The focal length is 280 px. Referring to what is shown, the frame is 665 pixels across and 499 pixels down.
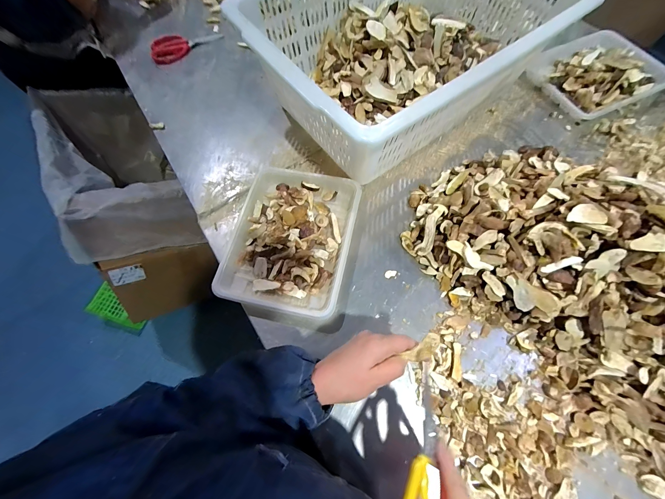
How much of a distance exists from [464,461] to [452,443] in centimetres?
2.2

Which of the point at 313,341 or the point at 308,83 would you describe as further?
the point at 313,341

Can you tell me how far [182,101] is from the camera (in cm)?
62.4

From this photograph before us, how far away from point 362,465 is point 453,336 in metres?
0.22

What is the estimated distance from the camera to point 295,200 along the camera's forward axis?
50.9cm

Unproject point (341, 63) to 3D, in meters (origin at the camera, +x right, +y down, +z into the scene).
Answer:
(0.019, -0.394, 0.595)

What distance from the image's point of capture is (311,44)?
0.59 metres

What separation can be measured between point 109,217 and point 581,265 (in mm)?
873

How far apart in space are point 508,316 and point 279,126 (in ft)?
1.84

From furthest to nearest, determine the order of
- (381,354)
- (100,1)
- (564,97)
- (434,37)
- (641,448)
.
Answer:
(100,1) → (564,97) → (434,37) → (641,448) → (381,354)

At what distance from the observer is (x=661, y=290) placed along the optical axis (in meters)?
0.35

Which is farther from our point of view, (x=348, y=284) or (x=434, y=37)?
(x=434, y=37)

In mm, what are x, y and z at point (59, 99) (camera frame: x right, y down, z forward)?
(-633, -347, 651)

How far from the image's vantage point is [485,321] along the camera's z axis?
0.44 meters

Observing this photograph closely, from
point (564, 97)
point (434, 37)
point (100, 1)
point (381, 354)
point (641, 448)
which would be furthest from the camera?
point (100, 1)

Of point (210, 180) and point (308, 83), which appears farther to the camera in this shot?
point (210, 180)

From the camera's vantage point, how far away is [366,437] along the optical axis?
1.285 feet

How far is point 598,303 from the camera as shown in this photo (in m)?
0.38

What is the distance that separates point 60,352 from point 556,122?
191.2 centimetres

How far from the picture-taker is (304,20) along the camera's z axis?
1.818 feet

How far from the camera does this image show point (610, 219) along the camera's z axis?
36.3cm

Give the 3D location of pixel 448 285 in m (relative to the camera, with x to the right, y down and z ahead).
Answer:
(0.190, 0.059, 0.462)

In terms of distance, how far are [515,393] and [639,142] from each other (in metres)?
0.57
